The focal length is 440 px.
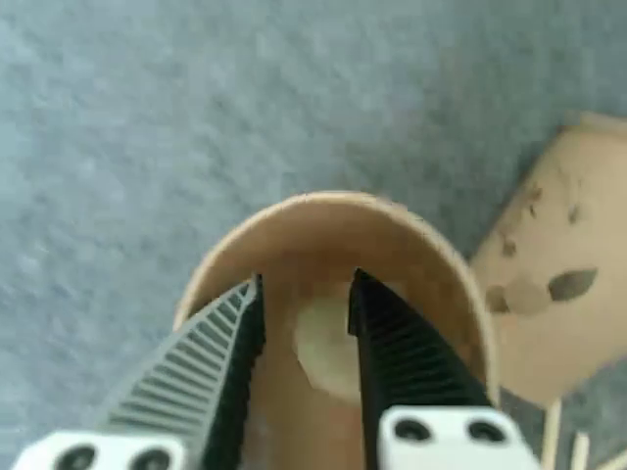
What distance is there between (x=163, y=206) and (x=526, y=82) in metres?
0.15

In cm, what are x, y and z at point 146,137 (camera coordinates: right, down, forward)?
(-6.3, -3.7, 16.9)

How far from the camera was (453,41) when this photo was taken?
0.18 metres

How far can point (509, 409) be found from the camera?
0.648 ft

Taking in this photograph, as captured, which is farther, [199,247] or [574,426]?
[574,426]

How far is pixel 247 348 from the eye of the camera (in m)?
0.11

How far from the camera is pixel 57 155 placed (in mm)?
166

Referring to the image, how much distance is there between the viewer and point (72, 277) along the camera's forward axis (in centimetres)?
17.2

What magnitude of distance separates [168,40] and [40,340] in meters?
0.13

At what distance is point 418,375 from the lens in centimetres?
9.3

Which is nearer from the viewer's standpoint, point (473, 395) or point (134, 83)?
point (473, 395)

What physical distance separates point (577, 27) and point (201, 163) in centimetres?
16.2

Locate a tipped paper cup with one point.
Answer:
(333,220)

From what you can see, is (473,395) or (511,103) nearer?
(473,395)

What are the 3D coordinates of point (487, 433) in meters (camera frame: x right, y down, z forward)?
(0.031, 0.035, 0.078)

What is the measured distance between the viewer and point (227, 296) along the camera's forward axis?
0.396 ft

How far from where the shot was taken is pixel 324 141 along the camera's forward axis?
17.6 cm
